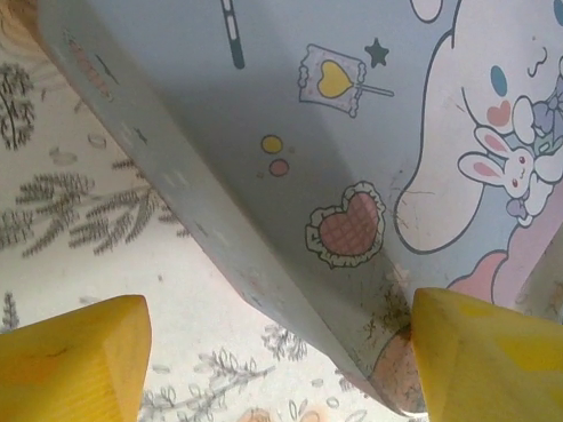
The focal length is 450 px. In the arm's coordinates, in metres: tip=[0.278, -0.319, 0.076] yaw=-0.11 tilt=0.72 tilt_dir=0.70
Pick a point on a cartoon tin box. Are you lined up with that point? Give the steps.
Cartoon tin box: pixel (362, 76)
Spot straight below the gripper: (279, 314)
Offset right in the picture: about 0.010 m
Offset up in the picture: about 0.048 m
Picture right, in the arm's axes = (cos(yaw), sin(yaw)) = (cos(-0.11), sin(-0.11)) = (0.994, -0.110)
Picture up, in the arm's axes = (-sin(yaw), cos(yaw)) = (0.110, 0.994)
Move = offset right * picture right + offset up * picture up = 0.010 * (0.994, -0.110) + 0.048 * (0.110, 0.994) = (0.015, 0.047) m
Goal = tip + move = (0.278, -0.319) + (0.015, 0.047) = (0.293, -0.272) m
Length of the move = sqrt(0.015^2 + 0.047^2) = 0.049 m
Lined up (within 0.02 m)? 0.049 >= 0.02, so no
